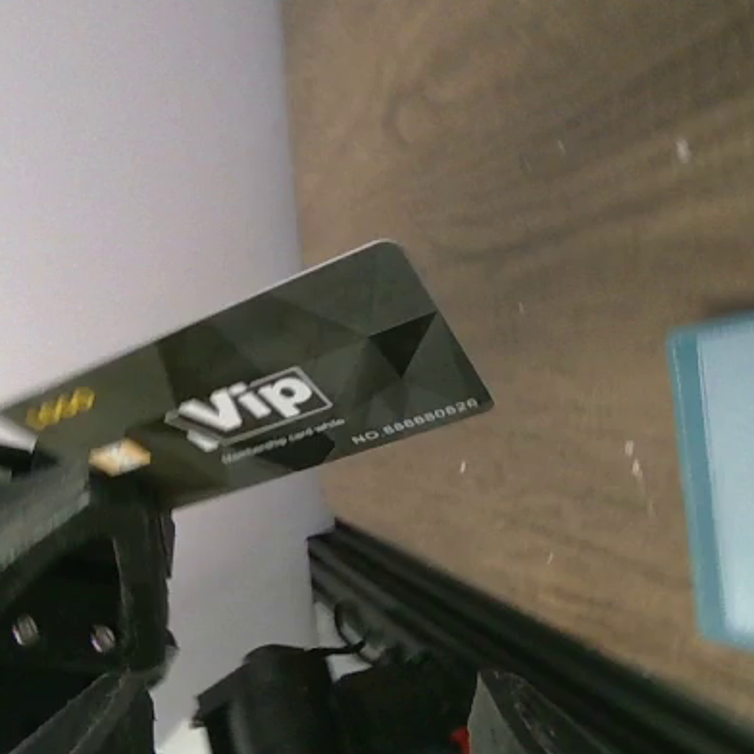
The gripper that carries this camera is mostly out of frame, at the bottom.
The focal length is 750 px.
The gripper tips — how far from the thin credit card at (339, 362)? 2.5 inches
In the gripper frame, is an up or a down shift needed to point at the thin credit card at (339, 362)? up
